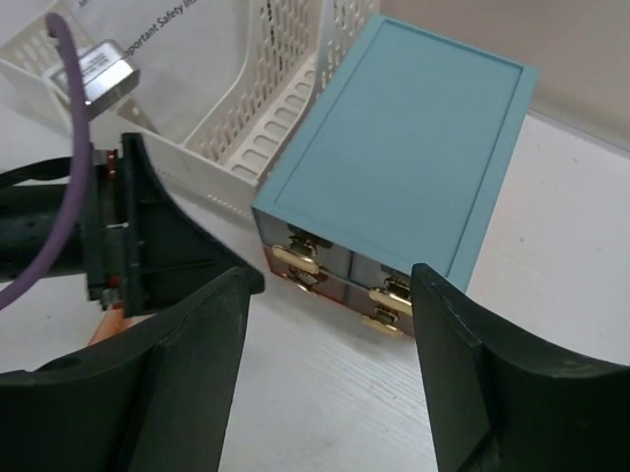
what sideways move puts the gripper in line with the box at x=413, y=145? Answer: right 2.3 in
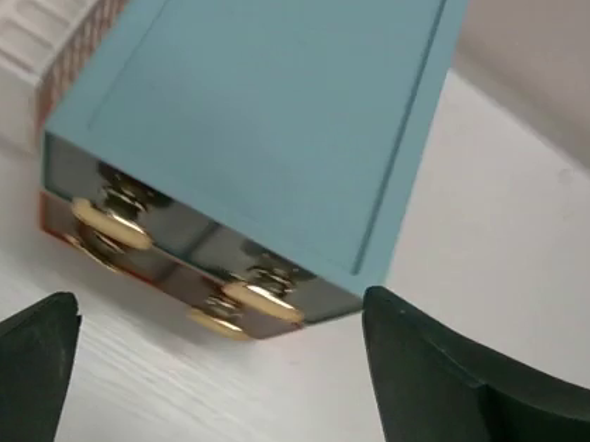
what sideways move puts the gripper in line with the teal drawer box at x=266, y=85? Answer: right 0.7 in
